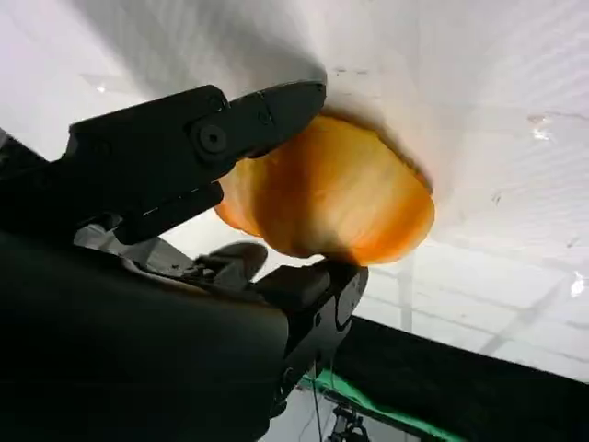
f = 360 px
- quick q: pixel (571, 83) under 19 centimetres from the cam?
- Yes
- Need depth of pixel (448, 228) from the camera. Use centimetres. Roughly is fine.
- About 19 centimetres
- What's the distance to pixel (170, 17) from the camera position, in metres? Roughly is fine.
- About 0.13 metres
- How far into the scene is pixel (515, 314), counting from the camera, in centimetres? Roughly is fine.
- About 26 centimetres
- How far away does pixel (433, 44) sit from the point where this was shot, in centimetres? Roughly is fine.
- About 10 centimetres
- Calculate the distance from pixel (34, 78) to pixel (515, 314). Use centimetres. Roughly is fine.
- About 35 centimetres
